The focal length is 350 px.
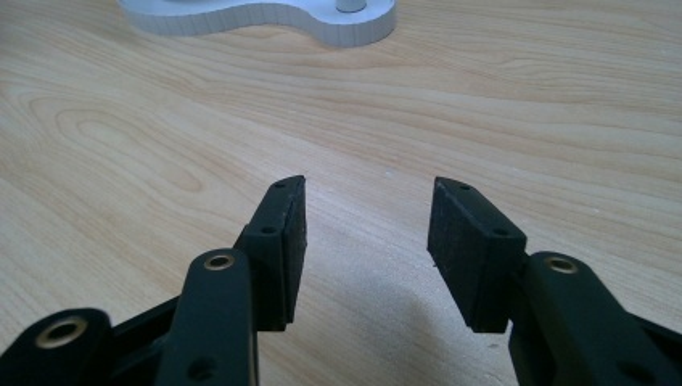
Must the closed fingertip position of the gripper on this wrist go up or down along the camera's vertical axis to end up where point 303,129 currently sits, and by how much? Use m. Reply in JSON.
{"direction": "up", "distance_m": 0.039}

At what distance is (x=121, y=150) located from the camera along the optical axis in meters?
0.184

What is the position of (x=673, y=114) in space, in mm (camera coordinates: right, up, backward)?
(157, 37, -164)

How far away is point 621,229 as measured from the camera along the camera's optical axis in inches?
5.17

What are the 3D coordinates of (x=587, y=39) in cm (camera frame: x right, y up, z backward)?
(14.8, 9.2, -20.8)

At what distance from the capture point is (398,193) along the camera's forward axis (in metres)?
0.151

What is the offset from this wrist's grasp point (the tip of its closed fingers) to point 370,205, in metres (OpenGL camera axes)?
(0.004, 0.001, -0.036)

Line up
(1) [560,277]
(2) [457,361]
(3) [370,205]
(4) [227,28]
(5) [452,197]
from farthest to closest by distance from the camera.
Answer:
1. (4) [227,28]
2. (3) [370,205]
3. (2) [457,361]
4. (5) [452,197]
5. (1) [560,277]

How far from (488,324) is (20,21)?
0.415m

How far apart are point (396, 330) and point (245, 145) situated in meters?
0.115

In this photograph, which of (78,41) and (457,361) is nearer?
(457,361)

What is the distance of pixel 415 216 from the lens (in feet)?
0.469

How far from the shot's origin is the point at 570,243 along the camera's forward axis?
130mm

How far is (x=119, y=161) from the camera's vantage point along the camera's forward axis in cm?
17.9

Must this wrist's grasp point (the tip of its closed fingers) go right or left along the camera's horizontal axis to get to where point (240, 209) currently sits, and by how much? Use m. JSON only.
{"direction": "left", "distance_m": 0.053}

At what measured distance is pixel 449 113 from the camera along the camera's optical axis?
17.9 cm

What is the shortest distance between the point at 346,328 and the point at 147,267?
8.4cm

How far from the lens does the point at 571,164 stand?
0.152 meters

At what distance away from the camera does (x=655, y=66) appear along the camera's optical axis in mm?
187

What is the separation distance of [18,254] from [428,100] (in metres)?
0.203

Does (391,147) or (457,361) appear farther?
(391,147)

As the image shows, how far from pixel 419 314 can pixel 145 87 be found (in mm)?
209

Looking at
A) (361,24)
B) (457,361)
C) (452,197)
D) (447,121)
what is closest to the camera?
(452,197)

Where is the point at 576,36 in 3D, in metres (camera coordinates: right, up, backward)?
(0.144, 0.095, -0.211)

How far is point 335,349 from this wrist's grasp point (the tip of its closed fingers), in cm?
4.6

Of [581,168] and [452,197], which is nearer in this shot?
[452,197]
